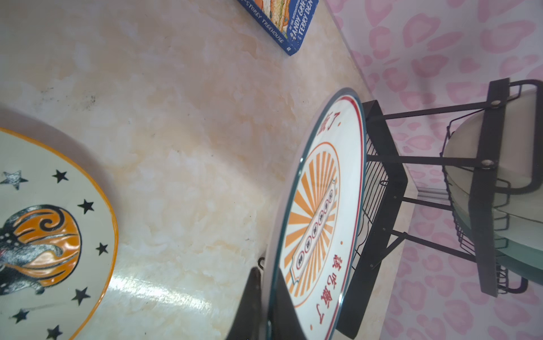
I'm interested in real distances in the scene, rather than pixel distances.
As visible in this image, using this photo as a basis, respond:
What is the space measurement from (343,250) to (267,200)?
0.517ft

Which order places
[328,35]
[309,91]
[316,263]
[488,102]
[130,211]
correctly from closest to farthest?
[316,263] < [130,211] < [488,102] < [309,91] < [328,35]

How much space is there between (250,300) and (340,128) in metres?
0.129

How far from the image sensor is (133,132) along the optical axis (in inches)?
8.81

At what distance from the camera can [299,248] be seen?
14.3 cm

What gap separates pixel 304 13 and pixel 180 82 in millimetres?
250

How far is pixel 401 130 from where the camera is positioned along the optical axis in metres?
0.627

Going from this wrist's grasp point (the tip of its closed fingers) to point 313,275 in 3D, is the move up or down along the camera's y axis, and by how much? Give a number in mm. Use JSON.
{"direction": "down", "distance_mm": 37}

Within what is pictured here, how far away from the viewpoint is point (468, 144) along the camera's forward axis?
9.82 inches

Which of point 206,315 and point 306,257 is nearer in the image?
point 306,257

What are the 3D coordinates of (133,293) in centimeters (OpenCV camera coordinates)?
(-16.0, 14.2, 23.2)

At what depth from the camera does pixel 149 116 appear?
23.3 centimetres

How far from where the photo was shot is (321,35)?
405 mm

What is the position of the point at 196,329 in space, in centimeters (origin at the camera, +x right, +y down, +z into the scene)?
(-9.9, 21.9, 27.9)

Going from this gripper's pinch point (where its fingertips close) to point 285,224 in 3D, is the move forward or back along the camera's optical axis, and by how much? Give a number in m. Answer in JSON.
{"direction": "back", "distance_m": 0.018}

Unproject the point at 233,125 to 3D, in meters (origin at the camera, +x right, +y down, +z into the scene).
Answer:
(-0.048, -0.064, 0.297)

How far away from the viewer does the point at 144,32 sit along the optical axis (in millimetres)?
226

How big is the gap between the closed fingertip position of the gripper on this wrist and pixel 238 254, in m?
0.237

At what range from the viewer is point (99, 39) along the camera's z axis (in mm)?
204

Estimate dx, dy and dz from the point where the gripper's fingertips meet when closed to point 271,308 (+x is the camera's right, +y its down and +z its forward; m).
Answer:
(0.004, -0.003, -0.023)

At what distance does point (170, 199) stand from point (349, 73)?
0.478 m

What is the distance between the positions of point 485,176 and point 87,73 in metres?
0.443

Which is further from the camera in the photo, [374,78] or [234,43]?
[374,78]

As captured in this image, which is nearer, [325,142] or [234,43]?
[325,142]

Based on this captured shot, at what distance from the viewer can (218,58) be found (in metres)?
0.279

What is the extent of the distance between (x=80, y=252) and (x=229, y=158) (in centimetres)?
19.3

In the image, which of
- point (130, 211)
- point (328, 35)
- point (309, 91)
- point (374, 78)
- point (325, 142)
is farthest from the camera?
point (374, 78)
